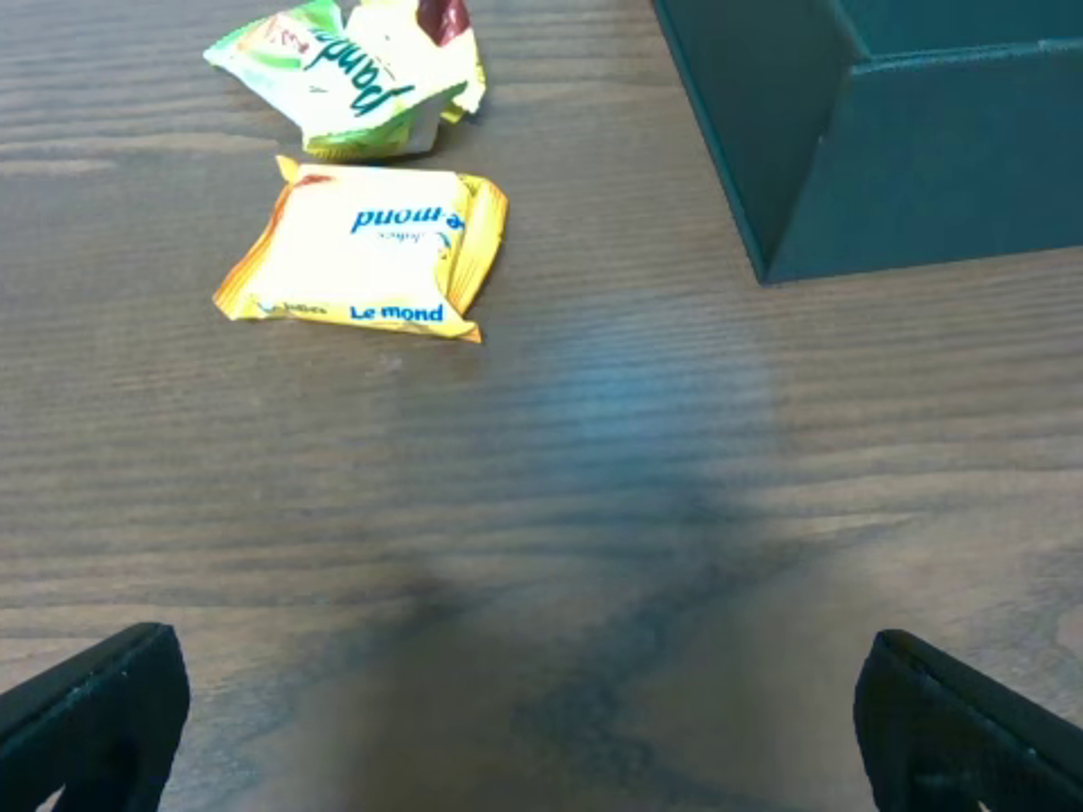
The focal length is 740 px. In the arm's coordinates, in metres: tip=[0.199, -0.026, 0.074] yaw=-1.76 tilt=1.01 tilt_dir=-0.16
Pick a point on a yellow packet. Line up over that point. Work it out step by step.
Yellow packet: pixel (371, 256)
Going straight down, the gripper lands at: (522, 747)
Error right in the picture: about -0.044 m
Error up in the picture: about 0.130 m
Picture right, in the arm's axes = (cos(yaw), sin(yaw)) = (cos(-1.76), sin(-1.76)) = (-0.188, -0.982)
Picture up, in the arm's axes = (-sin(yaw), cos(yaw)) = (0.982, -0.188)
Move = error right * picture right + error up * picture up = -0.044 * (-0.188, -0.982) + 0.130 * (0.982, -0.188) = (0.136, 0.019) m
Target = tip + move = (0.199, -0.026) + (0.136, 0.019) = (0.335, -0.007) m
Length of the move = sqrt(0.136^2 + 0.019^2) = 0.137 m
Lined up to begin with (within 0.02 m)? 0.137 >= 0.02, so no
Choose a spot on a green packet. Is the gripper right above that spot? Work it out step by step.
Green packet: pixel (362, 98)
Going straight down, the gripper lands at: (522, 747)
Error right in the picture: about -0.052 m
Error up in the picture: about 0.188 m
Picture right, in the arm's axes = (cos(yaw), sin(yaw)) = (cos(-1.76), sin(-1.76)) = (-0.188, -0.982)
Picture up, in the arm's axes = (-sin(yaw), cos(yaw)) = (0.982, -0.188)
Move = error right * picture right + error up * picture up = -0.052 * (-0.188, -0.982) + 0.188 * (0.982, -0.188) = (0.194, 0.016) m
Target = tip + move = (0.199, -0.026) + (0.194, 0.016) = (0.393, -0.010) m
Length of the move = sqrt(0.194^2 + 0.016^2) = 0.195 m
Lined up (within 0.02 m)? 0.195 >= 0.02, so no
